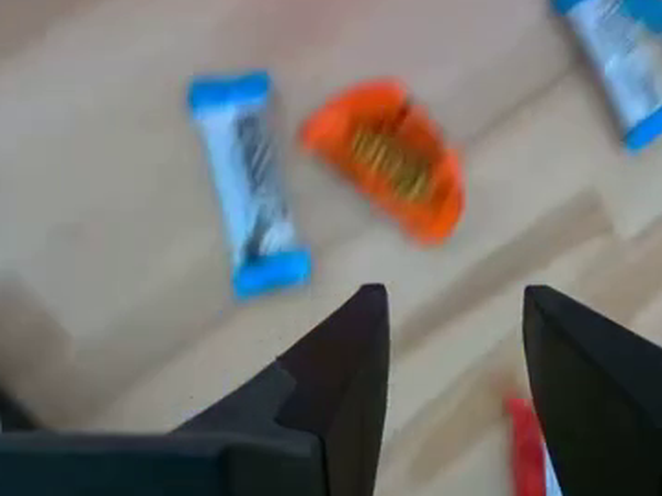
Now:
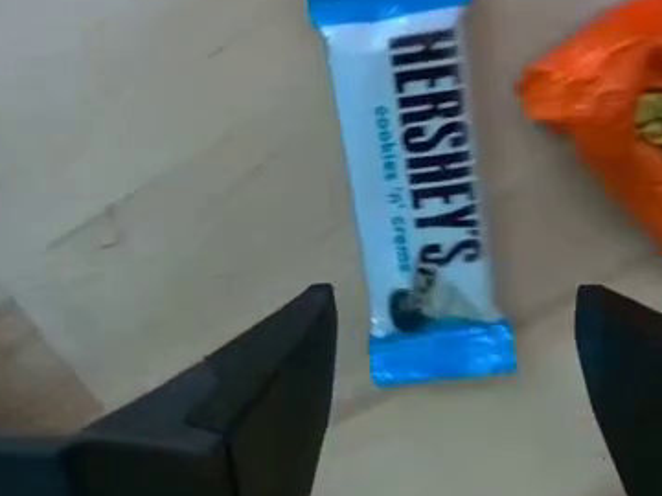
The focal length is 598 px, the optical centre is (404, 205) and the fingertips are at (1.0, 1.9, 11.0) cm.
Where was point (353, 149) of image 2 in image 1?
[220, 168]
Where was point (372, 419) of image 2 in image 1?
[234, 323]
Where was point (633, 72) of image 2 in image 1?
[349, 125]
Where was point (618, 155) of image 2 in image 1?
[349, 163]
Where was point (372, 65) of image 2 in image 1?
[226, 128]
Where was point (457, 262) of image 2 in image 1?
[276, 221]
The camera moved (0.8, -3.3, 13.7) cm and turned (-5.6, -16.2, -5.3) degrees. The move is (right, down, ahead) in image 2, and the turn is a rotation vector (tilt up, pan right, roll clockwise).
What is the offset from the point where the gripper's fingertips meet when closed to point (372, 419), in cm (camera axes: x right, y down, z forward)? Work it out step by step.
Match in image 1: (234, 323)
Lens distortion: small
Without the rotation = (234, 323) rotated by (5.6, 16.2, 5.3) degrees = (401, 252)
Parallax in y = 252 − 419 = -167 px
Pixels from centre = 252 − 205 = 47 px
Depth = (focal length × move down − pixels from centre × move ahead) ÷ parallax = (598 × (-3.3) − 47 × 13.7) ÷ (-167) = (-1973.4 − 643.9) ÷ (-167) = -2617.3 ÷ (-167) = 15.7 cm
Right of the camera = (x − centre x) × depth ÷ focal length = (372 − 404) × 15.7 ÷ 598 = -0.8 cm
Down from the camera = (y − centre y) × depth ÷ focal length = (419 − 205) × 15.7 ÷ 598 = 5.6 cm
Offset = (right, down, depth) − fingertips = (-0.8, 5.6, 15.7) − (1.0, 1.9, 11.0) = (-1.8, 3.7, 4.7) cm
Between the fingers? no
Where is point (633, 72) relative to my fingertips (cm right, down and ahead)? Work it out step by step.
Match in image 1: (349, 125)
Lens distortion: small
Without the rotation = (349, 125) rotated by (5.6, 16.2, 5.3) degrees = (531, 66)
Parallax in x = 531 − 633 = -102 px
Pixels from centre = 531 − 404 = 127 px
Depth = (focal length × move right − pixels from centre × move ahead) ÷ parallax = (598 × 0.8 − 127 × 13.7) ÷ (-102) = (478.4 − 1739.9) ÷ (-102) = -1261.5 ÷ (-102) = 12.4 cm
Right of the camera = (x − centre x) × depth ÷ focal length = (633 − 404) × 12.4 ÷ 598 = 4.7 cm
Down from the camera = (y − centre y) × depth ÷ focal length = (72 − 205) × 12.4 ÷ 598 = -2.8 cm
Offset = (right, down, depth) − fingertips = (4.7, -2.8, 12.4) − (1.0, 1.9, 11.0) = (3.7, -4.7, 1.4) cm
Between the fingers? no
